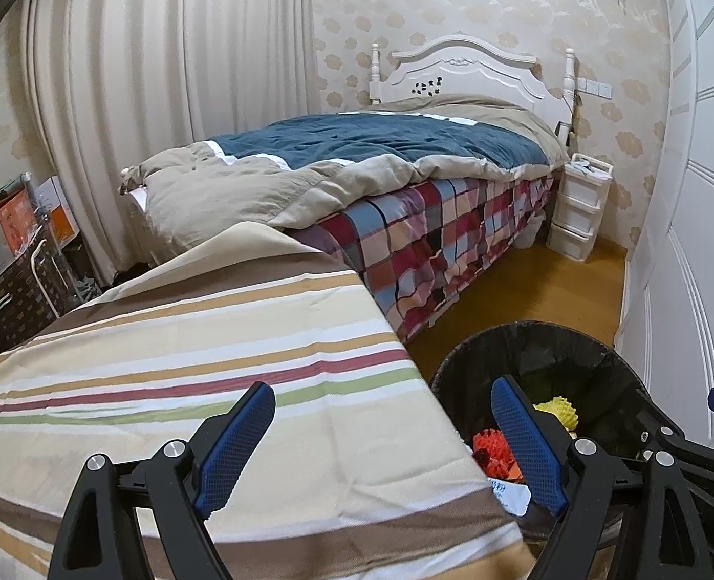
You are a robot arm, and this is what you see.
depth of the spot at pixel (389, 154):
57 centimetres
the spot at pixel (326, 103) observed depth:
227 centimetres
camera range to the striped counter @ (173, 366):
24 centimetres
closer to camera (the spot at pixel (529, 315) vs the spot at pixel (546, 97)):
the spot at pixel (529, 315)
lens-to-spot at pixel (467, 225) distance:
81 centimetres
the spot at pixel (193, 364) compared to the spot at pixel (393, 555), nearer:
the spot at pixel (393, 555)
